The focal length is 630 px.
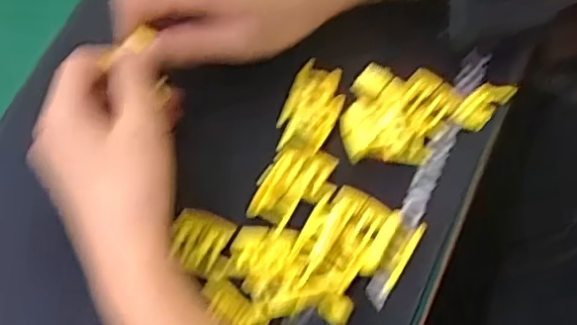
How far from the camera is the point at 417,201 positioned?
414 millimetres

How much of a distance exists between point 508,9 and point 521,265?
8.31 inches

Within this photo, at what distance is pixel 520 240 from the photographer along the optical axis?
0.517 metres

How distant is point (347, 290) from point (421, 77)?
0.152m

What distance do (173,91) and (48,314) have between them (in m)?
0.158

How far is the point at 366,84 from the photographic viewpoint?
418 millimetres

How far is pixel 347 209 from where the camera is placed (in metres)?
0.398

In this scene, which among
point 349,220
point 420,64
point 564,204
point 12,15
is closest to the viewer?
point 349,220

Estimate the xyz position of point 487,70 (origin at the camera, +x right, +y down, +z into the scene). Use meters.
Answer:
(0.139, -0.064, 0.448)

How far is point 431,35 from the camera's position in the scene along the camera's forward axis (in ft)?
1.453

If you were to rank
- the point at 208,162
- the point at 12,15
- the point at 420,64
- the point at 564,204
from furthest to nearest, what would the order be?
the point at 12,15, the point at 208,162, the point at 564,204, the point at 420,64

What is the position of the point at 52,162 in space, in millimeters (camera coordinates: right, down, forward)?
(-130, 0, 347)

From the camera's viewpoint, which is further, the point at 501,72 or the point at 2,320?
the point at 501,72

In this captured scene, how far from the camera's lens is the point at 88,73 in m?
0.371

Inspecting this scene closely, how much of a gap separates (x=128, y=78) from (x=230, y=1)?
78 mm

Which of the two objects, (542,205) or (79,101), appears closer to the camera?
(79,101)

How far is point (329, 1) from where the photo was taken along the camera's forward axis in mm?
406

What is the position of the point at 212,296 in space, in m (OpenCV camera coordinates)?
(-0.046, 0.080, 0.378)

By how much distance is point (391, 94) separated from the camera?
1.376 feet

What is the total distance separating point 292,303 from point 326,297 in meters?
0.021

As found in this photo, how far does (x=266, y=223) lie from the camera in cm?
40.1

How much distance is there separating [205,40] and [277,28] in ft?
0.153

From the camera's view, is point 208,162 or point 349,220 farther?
point 208,162
